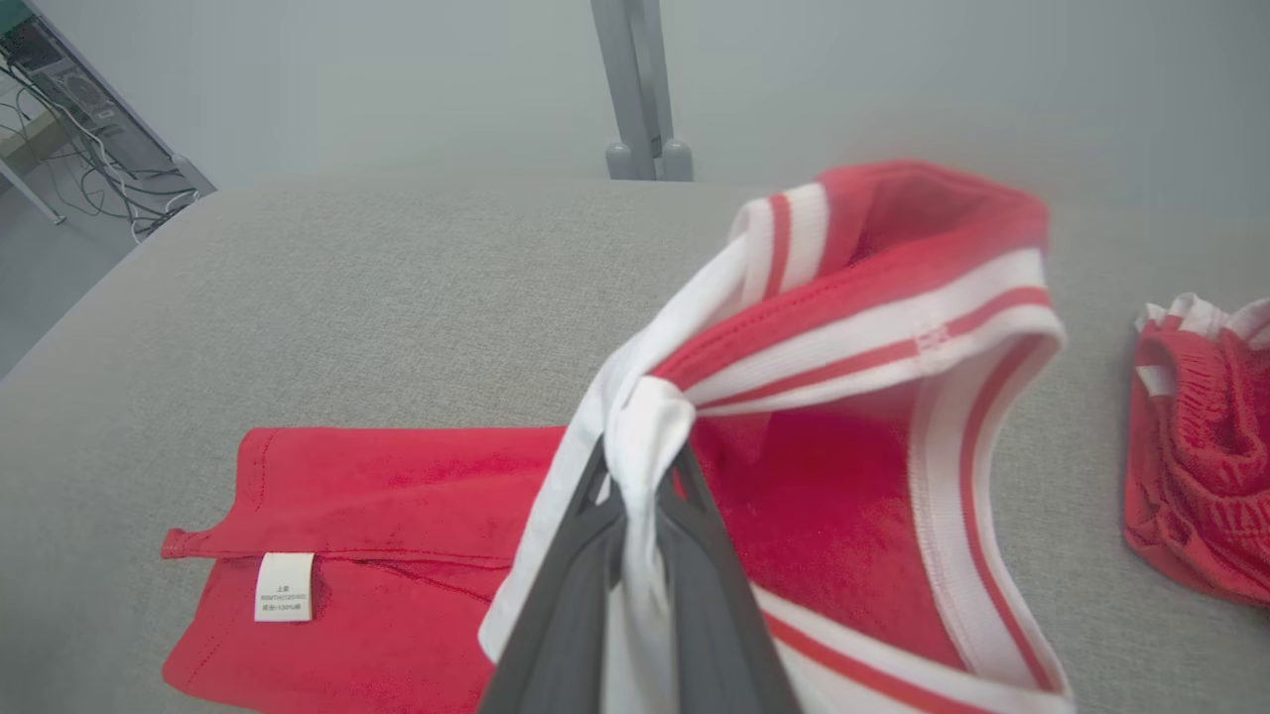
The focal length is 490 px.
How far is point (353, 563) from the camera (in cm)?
23.6
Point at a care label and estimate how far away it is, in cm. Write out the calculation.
Location: (284, 587)
Endpoints: (283, 622), (284, 553)
Apparent size = sqrt((284 - 283)**2 + (622 - 553)**2) = 69 px
Physical size ~ 3.1 cm
Depth = focal length * physical size / apparent size = 490 * 3.1 / 69 = 22.0 cm
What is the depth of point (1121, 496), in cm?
20.7
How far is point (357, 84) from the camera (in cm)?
72.8
